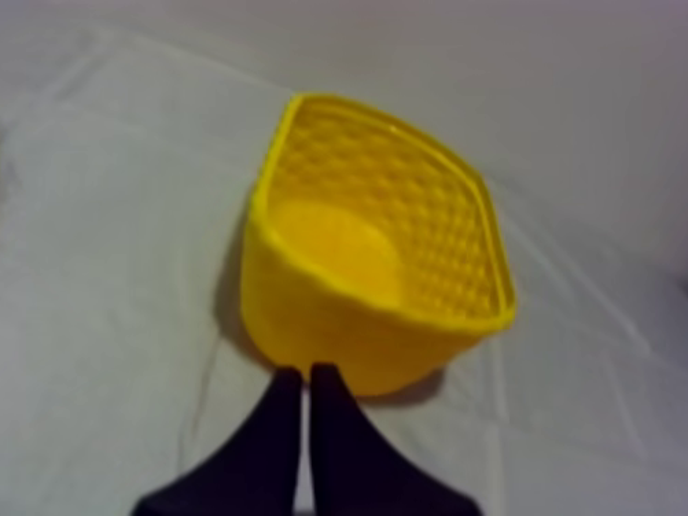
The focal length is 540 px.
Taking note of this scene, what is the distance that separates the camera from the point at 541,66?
0.592 metres

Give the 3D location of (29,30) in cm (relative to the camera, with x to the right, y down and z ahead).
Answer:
(-36.6, -26.8, 50.5)

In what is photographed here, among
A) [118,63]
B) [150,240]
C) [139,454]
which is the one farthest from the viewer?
[118,63]

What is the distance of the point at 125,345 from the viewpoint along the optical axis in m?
0.317

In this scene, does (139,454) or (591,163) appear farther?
(591,163)

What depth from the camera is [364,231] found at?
49.0cm

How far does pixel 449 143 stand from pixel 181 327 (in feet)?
1.447

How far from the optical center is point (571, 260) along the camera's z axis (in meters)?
0.633

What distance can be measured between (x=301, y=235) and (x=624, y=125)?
47.0cm

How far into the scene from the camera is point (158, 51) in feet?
1.870

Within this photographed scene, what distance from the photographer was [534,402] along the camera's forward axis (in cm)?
43.4

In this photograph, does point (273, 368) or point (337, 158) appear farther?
point (337, 158)

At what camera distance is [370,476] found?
0.074m

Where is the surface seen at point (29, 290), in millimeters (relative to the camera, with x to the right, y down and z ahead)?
(-208, 21, 310)

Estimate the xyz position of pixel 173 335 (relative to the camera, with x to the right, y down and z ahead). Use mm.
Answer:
(-112, 51, 338)

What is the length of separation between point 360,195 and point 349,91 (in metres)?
0.205

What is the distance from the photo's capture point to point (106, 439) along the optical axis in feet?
0.889

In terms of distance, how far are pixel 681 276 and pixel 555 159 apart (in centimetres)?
33.6

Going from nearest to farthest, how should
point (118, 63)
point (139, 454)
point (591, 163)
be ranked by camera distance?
point (139, 454)
point (118, 63)
point (591, 163)

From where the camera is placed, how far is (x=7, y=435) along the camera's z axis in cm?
24.3

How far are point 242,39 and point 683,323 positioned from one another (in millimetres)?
723

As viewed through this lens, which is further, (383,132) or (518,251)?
(518,251)

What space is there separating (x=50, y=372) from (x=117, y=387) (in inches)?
1.71
